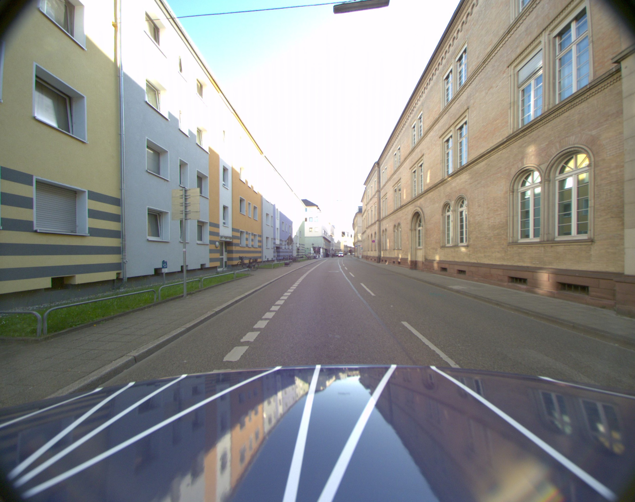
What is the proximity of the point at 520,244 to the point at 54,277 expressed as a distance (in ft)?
48.8

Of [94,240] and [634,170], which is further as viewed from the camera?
[94,240]

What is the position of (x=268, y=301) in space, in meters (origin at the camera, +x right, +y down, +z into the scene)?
(-1.73, 1.65, 7.70)

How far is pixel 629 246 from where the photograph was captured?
16.2 ft

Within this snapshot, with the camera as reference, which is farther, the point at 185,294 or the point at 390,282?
the point at 390,282

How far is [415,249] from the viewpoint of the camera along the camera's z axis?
19163 mm

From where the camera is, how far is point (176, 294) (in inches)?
311

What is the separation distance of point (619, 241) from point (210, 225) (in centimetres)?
1628

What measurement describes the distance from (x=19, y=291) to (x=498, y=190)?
1544cm

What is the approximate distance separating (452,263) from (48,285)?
53.7 ft

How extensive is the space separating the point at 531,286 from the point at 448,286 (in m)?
3.10

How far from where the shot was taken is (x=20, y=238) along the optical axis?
17.1 ft

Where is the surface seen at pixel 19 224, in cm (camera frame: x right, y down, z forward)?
(-695, -67, 519)

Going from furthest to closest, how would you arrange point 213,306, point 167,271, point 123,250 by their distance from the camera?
point 167,271 > point 123,250 > point 213,306

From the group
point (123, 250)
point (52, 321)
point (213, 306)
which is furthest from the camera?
point (123, 250)

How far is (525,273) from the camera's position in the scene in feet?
26.1

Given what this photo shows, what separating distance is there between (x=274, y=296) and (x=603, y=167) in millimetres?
10184

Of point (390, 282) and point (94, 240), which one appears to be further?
point (390, 282)

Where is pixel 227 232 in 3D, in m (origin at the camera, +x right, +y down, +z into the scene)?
(-6.58, -1.49, 16.10)

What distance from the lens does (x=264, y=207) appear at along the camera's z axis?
2487 cm

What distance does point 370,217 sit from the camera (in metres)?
36.9

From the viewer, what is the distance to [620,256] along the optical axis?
5.42 m

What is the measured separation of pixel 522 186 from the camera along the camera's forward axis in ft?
27.6
